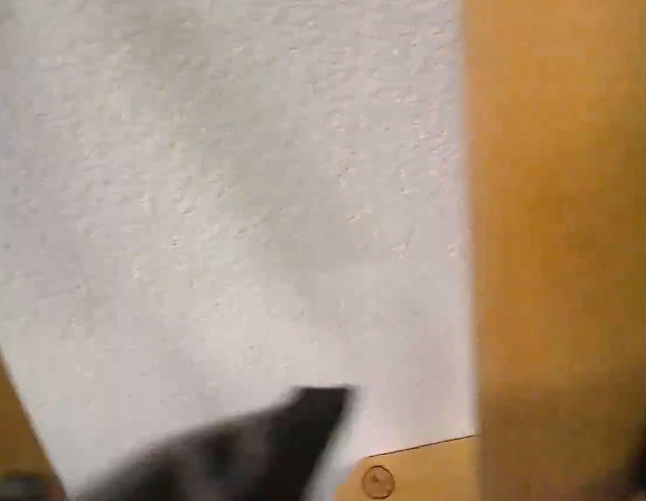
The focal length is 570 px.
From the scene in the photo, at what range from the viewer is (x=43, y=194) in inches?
10.68

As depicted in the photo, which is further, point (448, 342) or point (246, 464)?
point (448, 342)

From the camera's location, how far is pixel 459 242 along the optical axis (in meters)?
0.302

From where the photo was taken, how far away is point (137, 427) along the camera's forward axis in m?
0.421

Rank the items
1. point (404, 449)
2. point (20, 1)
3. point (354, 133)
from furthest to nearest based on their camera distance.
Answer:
point (404, 449) → point (354, 133) → point (20, 1)

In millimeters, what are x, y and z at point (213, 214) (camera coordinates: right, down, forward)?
(-53, -17, 282)

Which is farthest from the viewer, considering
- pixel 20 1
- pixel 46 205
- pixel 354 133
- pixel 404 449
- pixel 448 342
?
pixel 404 449

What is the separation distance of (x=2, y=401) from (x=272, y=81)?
0.147 m

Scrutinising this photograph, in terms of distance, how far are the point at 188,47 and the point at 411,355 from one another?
0.240 metres

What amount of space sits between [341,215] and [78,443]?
29.3 cm

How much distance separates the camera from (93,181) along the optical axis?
0.874 ft

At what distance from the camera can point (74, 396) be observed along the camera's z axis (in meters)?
0.389

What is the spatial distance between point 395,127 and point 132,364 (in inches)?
8.93

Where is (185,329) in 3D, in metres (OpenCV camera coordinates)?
(-0.081, 0.046, 0.343)

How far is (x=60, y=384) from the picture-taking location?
379mm

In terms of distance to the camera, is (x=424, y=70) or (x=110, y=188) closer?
(x=424, y=70)

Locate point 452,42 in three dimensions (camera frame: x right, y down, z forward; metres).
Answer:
(0.050, -0.085, 0.220)

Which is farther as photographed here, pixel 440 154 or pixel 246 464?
pixel 440 154

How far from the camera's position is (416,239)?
0.980 ft

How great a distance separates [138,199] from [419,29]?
0.148 metres

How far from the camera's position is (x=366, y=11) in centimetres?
21.2

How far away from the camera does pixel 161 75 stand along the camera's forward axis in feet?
0.757

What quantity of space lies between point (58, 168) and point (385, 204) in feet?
0.484
